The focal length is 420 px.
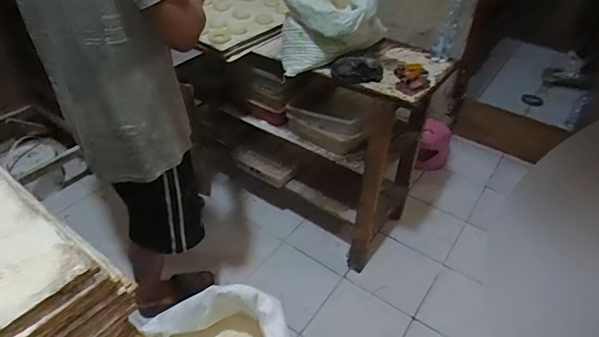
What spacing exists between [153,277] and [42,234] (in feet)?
3.64

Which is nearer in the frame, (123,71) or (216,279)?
(123,71)

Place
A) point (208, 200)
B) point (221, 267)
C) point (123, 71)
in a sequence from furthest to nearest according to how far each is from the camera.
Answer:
point (208, 200) → point (221, 267) → point (123, 71)

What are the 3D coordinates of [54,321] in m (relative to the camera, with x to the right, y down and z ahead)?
(-0.244, 0.152, 0.416)

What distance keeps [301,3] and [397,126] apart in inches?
25.01

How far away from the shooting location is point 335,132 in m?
1.41

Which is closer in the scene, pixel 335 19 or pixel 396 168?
pixel 335 19

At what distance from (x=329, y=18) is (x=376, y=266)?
39.31 inches

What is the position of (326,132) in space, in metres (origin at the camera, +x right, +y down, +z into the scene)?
(0.091, -0.124, 1.434)

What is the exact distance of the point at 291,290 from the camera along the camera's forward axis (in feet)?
5.25

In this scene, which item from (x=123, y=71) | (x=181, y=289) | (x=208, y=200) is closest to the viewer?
(x=123, y=71)

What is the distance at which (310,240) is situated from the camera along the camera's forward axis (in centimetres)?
173.6

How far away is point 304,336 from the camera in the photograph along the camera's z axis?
1437 millimetres

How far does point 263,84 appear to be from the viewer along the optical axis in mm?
1481

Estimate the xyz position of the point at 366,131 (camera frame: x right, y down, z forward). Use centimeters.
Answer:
(21.2, -11.6, 131.9)

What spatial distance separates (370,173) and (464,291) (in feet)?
2.10

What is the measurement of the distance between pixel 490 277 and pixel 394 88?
0.90m

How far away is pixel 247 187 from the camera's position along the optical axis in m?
1.91

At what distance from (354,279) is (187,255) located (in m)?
0.68

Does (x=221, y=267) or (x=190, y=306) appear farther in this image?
(x=221, y=267)

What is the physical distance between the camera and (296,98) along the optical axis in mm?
1436

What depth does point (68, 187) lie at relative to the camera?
207.9cm

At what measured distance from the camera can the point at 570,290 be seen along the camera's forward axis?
4.832 ft
